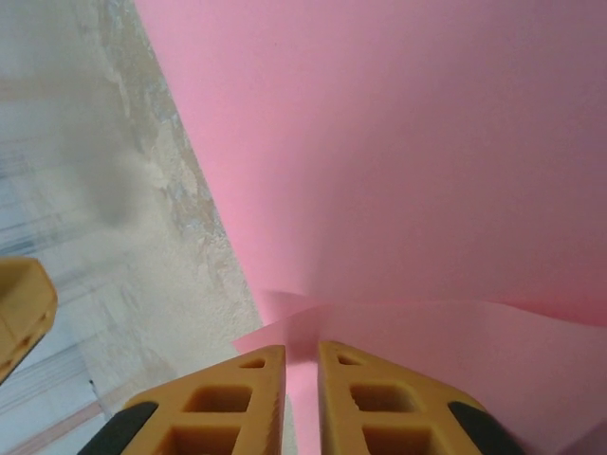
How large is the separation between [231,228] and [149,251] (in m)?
0.078

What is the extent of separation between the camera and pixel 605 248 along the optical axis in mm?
44

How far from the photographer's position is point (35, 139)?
0.267 m

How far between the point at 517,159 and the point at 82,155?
204 mm

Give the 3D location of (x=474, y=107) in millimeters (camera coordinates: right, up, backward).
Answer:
(23, 16, -49)

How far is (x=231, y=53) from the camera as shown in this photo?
3.14 inches

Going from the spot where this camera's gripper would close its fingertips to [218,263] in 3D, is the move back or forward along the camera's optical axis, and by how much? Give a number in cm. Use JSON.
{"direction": "forward", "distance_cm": 2.6}

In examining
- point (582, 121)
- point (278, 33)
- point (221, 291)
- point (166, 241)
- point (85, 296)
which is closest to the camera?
point (582, 121)

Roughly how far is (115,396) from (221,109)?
0.482 metres

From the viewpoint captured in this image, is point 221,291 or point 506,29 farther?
point 221,291

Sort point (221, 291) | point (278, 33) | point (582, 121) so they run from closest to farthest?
point (582, 121)
point (278, 33)
point (221, 291)

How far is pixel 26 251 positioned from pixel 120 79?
54.2cm

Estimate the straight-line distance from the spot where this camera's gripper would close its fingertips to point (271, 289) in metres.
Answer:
0.020

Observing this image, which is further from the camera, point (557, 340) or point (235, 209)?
point (235, 209)

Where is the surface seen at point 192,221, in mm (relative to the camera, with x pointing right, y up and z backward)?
(-36, 1, -123)

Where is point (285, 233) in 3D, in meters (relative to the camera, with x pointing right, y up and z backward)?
(-0.004, -0.002, -0.087)

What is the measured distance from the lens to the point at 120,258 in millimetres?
205

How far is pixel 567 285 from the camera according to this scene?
0.156 feet

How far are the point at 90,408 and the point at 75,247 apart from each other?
0.476 metres

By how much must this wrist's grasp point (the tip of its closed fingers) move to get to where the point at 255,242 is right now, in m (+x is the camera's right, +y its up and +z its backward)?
(-0.013, 0.029, -0.004)

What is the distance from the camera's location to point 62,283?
1.504ft

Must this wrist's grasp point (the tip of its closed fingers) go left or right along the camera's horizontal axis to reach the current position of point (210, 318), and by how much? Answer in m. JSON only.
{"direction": "left", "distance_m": 0.035}

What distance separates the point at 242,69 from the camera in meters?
0.079

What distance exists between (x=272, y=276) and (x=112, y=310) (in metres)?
0.224

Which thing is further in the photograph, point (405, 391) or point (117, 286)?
point (117, 286)

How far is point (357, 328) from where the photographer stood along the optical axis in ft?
0.261

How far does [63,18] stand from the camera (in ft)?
0.480
